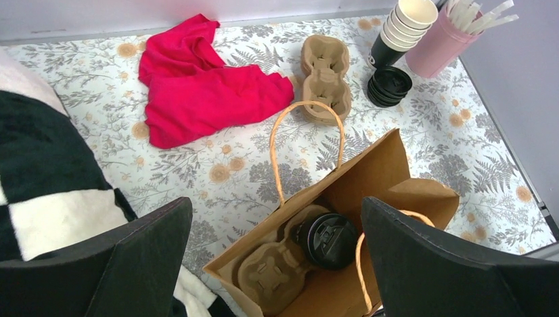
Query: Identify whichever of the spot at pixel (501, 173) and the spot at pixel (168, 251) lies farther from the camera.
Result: The spot at pixel (501, 173).
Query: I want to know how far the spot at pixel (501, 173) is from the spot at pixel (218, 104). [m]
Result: 0.71m.
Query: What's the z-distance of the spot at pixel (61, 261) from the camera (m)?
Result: 0.07m.
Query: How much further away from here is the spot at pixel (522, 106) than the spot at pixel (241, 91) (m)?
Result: 0.14m.
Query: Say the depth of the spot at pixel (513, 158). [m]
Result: 0.75m.
